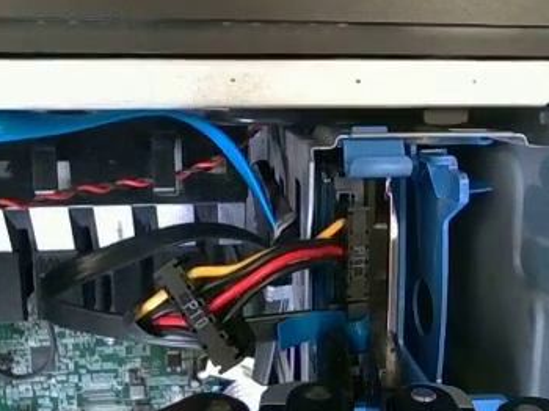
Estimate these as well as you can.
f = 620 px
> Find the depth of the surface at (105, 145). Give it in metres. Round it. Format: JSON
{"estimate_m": 0.20}
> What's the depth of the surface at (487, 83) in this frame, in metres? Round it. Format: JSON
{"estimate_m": 0.14}
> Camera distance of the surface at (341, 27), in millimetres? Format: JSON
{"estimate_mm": 134}
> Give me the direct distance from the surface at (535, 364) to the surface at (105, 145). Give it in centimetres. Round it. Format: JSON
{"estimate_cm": 15}
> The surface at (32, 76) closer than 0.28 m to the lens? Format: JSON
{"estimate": true}
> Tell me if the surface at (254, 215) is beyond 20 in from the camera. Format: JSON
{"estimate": false}
